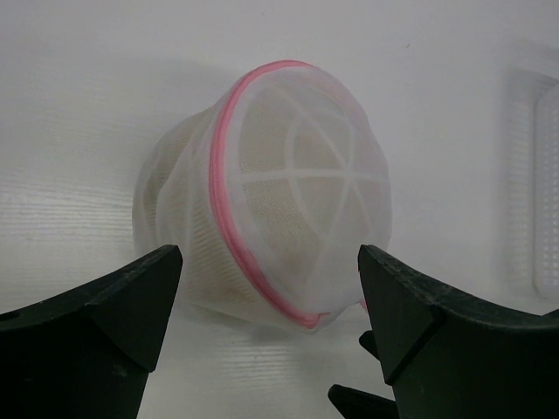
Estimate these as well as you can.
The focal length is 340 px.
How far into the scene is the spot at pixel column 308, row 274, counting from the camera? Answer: about 18.4 cm
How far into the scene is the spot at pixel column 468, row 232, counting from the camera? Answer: about 40.4 cm
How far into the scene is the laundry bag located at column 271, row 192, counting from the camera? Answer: about 17.7 cm
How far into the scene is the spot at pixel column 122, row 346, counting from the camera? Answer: about 9.7 cm
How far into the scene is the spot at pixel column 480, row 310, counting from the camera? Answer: about 7.5 cm
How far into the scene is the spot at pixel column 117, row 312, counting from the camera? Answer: about 9.4 cm
